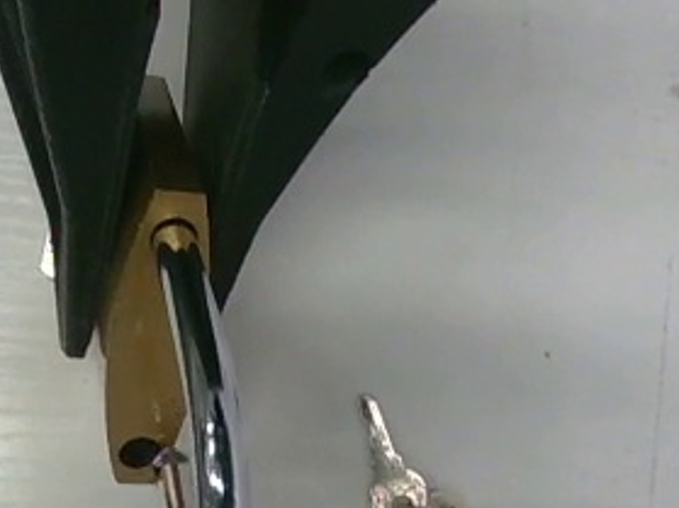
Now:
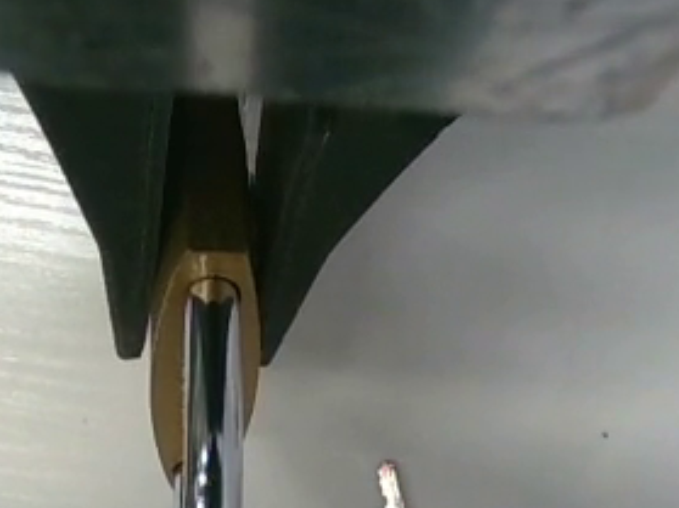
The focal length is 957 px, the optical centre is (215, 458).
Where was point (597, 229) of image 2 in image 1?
[507, 176]
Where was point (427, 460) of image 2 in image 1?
[398, 391]
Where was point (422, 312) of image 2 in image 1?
[376, 256]
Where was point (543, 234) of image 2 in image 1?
[465, 183]
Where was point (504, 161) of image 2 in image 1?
[424, 125]
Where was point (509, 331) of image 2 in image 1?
[451, 268]
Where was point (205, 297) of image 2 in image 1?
moved
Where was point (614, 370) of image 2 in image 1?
[544, 295]
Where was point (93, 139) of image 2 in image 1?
moved
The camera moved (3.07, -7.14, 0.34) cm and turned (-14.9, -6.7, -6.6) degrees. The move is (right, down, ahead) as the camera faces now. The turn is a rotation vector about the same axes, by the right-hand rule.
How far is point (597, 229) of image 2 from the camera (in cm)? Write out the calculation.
Match in image 1: (507, 176)
Lens distortion: small
With the camera's turn undone = (507, 176) rotated by (14.9, 6.7, 6.6) degrees = (732, -96)
Shift in y = -96 - 229 = -325 px
Pixels from centre = -96 - 458 = -554 px
Depth = (focal length · move down - pixels from centre · move ahead) / shift = (957 · (-7.14) - (-554) · 0.34) / (-325) = (-6832.98 - (-188.36)) / (-325) = -6644.62 / (-325) = 20.4 cm
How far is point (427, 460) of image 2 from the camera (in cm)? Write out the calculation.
Match in image 1: (398, 391)
Lens distortion: small
With the camera's turn undone = (398, 391) rotated by (14.9, 6.7, 6.6) degrees = (553, 155)
Shift in y = 155 - 460 = -305 px
Pixels from centre = 155 - 458 = -303 px
Depth = (focal length · move down - pixels from centre · move ahead) / shift = (957 · (-7.14) - (-303) · 0.34) / (-305) = (-6832.98 - (-103.02)) / (-305) = -6729.96 / (-305) = 22.1 cm
